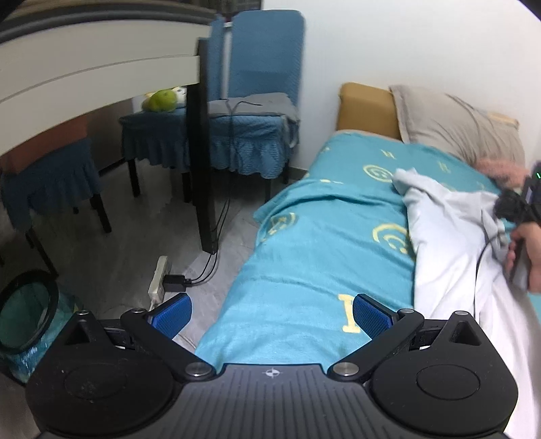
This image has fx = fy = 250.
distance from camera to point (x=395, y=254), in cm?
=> Approximately 30.9 cm
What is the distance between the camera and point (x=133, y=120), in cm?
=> Approximately 90.1 cm
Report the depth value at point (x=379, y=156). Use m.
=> Approximately 0.639 m
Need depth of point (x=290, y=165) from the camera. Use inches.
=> Approximately 51.6 in
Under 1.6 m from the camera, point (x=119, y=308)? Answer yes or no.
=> Yes
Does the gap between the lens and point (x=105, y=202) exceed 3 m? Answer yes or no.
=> No
